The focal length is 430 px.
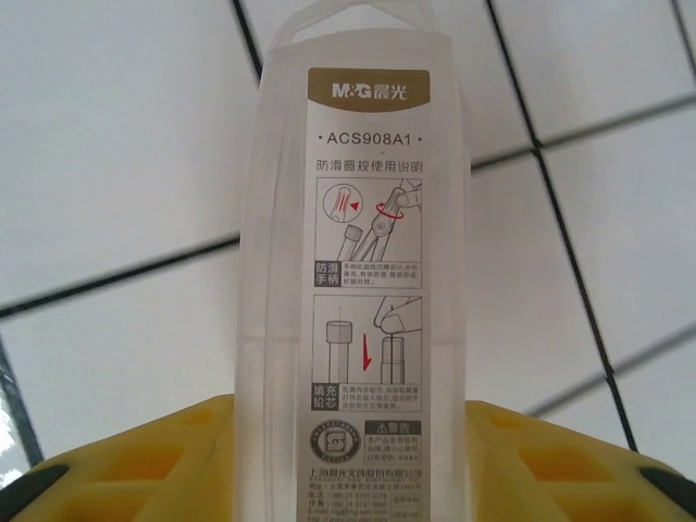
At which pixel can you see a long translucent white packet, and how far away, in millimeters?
[364,272], 79 millimeters

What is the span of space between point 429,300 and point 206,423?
4.7 centimetres

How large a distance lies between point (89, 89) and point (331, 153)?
0.098 m

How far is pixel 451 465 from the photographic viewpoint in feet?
0.270

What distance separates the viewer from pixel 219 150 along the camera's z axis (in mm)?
141

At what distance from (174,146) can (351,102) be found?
79mm

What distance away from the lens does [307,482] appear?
0.245ft

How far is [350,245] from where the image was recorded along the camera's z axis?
0.259 feet

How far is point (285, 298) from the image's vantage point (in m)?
0.083

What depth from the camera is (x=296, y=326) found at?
80mm

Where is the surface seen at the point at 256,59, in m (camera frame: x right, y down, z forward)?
(-0.031, -0.070, 0.146)

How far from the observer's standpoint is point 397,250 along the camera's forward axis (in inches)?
3.11

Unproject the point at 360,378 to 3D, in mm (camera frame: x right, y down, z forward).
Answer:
(3, 20, 76)

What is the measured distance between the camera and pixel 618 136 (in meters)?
0.186

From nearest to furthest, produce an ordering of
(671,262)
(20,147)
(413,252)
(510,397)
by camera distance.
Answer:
(413,252) < (20,147) < (510,397) < (671,262)

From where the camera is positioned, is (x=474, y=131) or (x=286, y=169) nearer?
(x=286, y=169)

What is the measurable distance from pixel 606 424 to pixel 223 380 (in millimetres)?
154

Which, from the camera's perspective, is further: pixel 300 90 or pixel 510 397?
pixel 510 397
